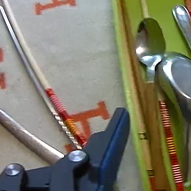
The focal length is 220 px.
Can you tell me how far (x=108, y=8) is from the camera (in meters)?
0.223

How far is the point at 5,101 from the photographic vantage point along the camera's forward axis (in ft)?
0.668

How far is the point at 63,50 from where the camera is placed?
0.213 m

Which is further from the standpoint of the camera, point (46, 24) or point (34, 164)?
point (46, 24)

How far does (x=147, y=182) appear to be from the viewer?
0.433 feet

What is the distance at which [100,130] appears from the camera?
0.625ft

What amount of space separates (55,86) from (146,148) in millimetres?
95

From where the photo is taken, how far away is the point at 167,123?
0.595ft

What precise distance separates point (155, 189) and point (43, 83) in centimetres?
13.0

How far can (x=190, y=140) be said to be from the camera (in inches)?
6.60

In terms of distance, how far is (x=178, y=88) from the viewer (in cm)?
16.7

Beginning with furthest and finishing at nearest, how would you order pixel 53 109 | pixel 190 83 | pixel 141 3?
pixel 141 3
pixel 53 109
pixel 190 83

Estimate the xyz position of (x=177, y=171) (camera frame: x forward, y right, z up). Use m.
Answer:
(0.170, 0.063, -0.065)

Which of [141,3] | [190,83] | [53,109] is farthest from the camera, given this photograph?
[141,3]

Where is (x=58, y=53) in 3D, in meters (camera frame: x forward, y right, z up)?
(0.212, -0.037, 0.038)

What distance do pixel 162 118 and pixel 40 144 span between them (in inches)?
4.26

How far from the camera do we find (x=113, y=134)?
10.3cm

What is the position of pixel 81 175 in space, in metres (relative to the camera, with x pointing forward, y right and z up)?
(0.083, -0.007, -0.030)

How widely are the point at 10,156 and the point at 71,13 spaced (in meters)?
0.151

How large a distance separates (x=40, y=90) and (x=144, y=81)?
0.094 meters

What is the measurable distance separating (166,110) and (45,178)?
128 mm

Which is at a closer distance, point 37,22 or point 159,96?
point 159,96

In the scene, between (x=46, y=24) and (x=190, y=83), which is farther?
(x=46, y=24)
